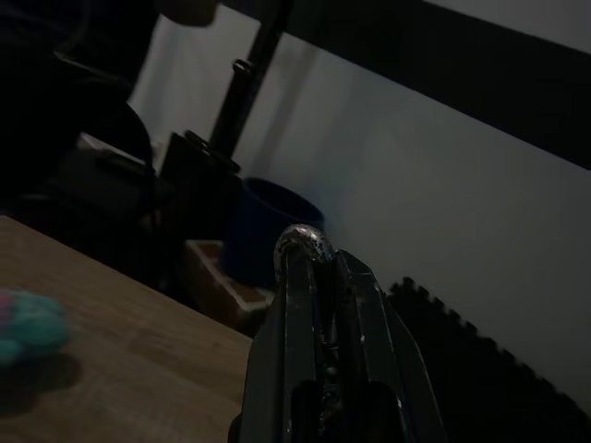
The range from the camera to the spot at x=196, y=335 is 13 in.
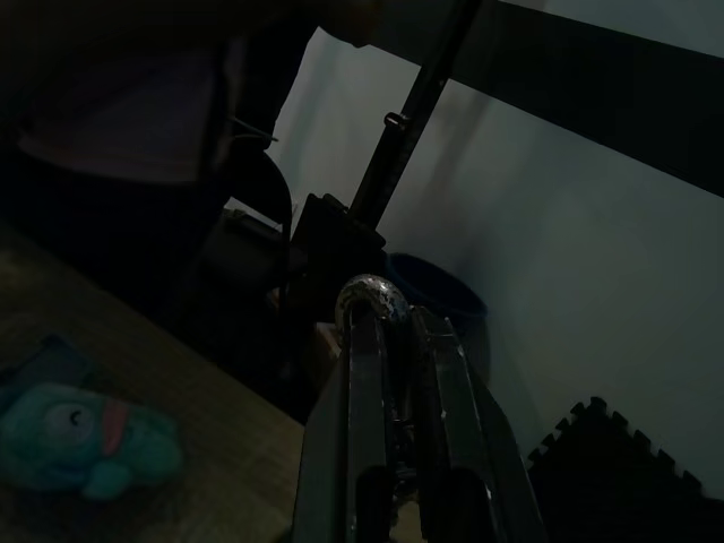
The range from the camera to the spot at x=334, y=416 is 3 in.
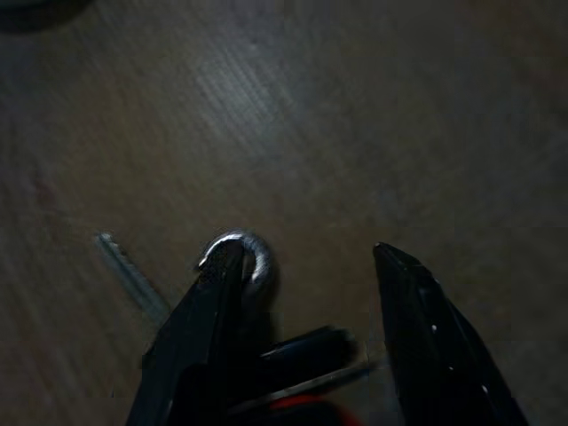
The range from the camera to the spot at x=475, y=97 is 5 in.
